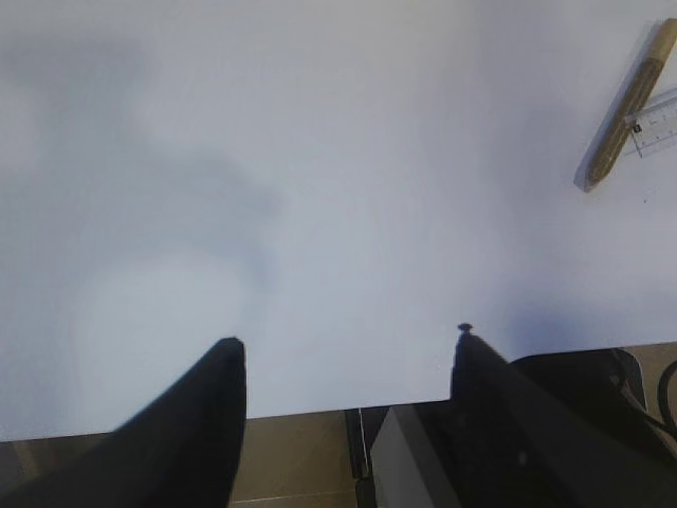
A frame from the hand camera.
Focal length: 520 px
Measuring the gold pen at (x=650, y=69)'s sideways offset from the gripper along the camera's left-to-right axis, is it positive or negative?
positive

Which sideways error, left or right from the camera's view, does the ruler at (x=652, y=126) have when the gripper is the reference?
right

